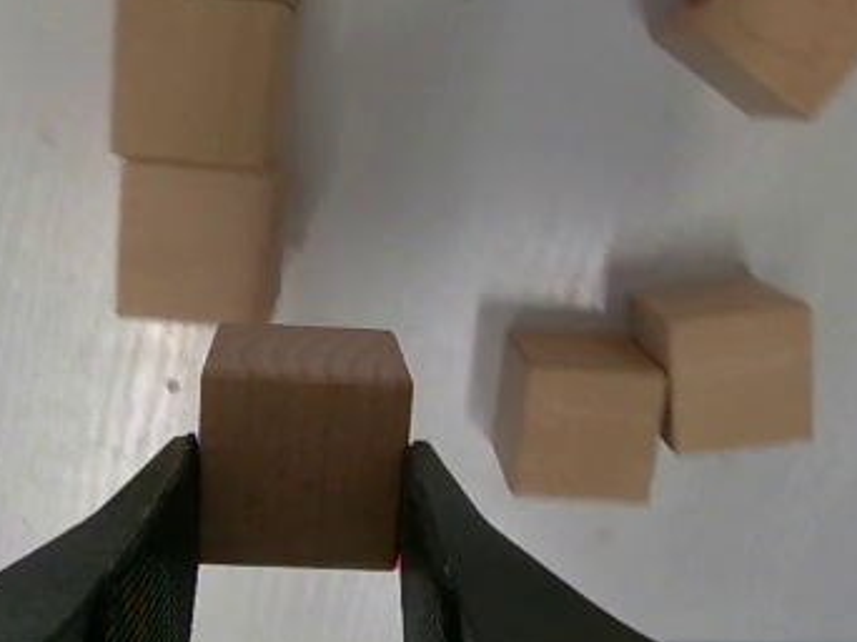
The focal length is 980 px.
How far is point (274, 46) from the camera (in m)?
0.17
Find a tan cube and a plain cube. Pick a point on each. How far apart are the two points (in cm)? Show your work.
Tan cube: at (730, 344), depth ≈ 20.1 cm
Plain cube: at (580, 389), depth ≈ 20.3 cm
Gap across the image ≈ 3.2 cm
Depth gap = 20.3 − 20.1 = 0.2 cm
Distance = √(gap across the image² + depth gap²) = √(3.2² + 0.2²) = 3.2 cm
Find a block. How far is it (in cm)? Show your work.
Pixel: (301, 407)
Opposite edges: (300, 564), (308, 328)
Apparent size = √((308 − 300)² + (564 − 328)²) = 236 px
Real size ≈ 3.6 cm
Distance = focal length × real size / apparent size = 980 × 3.6 / 236 = 14.9 cm
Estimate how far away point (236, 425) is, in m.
0.14
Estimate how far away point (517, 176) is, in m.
0.22
